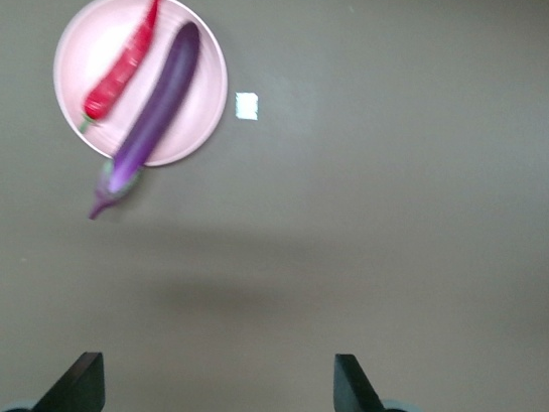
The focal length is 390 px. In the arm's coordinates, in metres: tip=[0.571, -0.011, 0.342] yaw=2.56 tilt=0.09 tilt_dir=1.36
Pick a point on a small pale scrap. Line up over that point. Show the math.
Small pale scrap: pixel (245, 100)
Going straight down, the gripper lands at: (228, 218)
Error right in the image: about 0.025 m
Error up in the image: about 0.148 m
Image right, in the arm's axes = (cos(yaw), sin(yaw)) = (cos(2.56), sin(2.56)) = (-0.836, 0.549)
Image up, in the arm's axes = (-sin(yaw), cos(yaw)) = (-0.549, -0.836)
Move = error right * image right + error up * image up = 0.025 * (-0.836, 0.549) + 0.148 * (-0.549, -0.836) = (-0.102, -0.110) m
Goal = tip + move = (0.571, -0.011) + (-0.102, -0.110) = (0.469, -0.121) m
Length of the move = sqrt((-0.102)^2 + (-0.110)^2) = 0.150 m
Lined up before moving (within 0.02 m)? 0.150 >= 0.02, so no
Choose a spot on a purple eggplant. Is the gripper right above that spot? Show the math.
Purple eggplant: pixel (122, 170)
Going straight down, the gripper lands at: (228, 218)
Error right in the image: about -0.117 m
Error up in the image: about 0.068 m
Image right, in the arm's axes = (cos(yaw), sin(yaw)) = (cos(2.56), sin(2.56)) = (-0.836, 0.549)
Image up, in the arm's axes = (-sin(yaw), cos(yaw)) = (-0.549, -0.836)
Move = error right * image right + error up * image up = -0.117 * (-0.836, 0.549) + 0.068 * (-0.549, -0.836) = (0.060, -0.121) m
Goal = tip + move = (0.571, -0.011) + (0.060, -0.121) = (0.631, -0.132) m
Length of the move = sqrt(0.060^2 + (-0.121)^2) = 0.135 m
Lined up (within 0.02 m)? 0.135 >= 0.02, so no
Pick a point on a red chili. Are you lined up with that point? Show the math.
Red chili: pixel (102, 99)
Going straight down, the gripper lands at: (228, 218)
Error right in the image: about -0.144 m
Error up in the image: about 0.150 m
Image right, in the arm's axes = (cos(yaw), sin(yaw)) = (cos(2.56), sin(2.56)) = (-0.836, 0.549)
Image up, in the arm's axes = (-sin(yaw), cos(yaw)) = (-0.549, -0.836)
Move = error right * image right + error up * image up = -0.144 * (-0.836, 0.549) + 0.150 * (-0.549, -0.836) = (0.038, -0.204) m
Goal = tip + move = (0.571, -0.011) + (0.038, -0.204) = (0.609, -0.215) m
Length of the move = sqrt(0.038^2 + (-0.204)^2) = 0.208 m
Lined up (within 0.02 m)? 0.208 >= 0.02, so no
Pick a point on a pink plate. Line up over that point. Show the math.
Pink plate: pixel (93, 38)
Going straight down, the gripper lands at: (228, 218)
Error right in the image: about -0.154 m
Error up in the image: about 0.222 m
Image right, in the arm's axes = (cos(yaw), sin(yaw)) = (cos(2.56), sin(2.56)) = (-0.836, 0.549)
Image up, in the arm's axes = (-sin(yaw), cos(yaw)) = (-0.549, -0.836)
Move = error right * image right + error up * image up = -0.154 * (-0.836, 0.549) + 0.222 * (-0.549, -0.836) = (0.007, -0.270) m
Goal = tip + move = (0.571, -0.011) + (0.007, -0.270) = (0.578, -0.281) m
Length of the move = sqrt(0.007^2 + (-0.270)^2) = 0.270 m
Lined up before moving (within 0.02 m)? 0.270 >= 0.02, so no
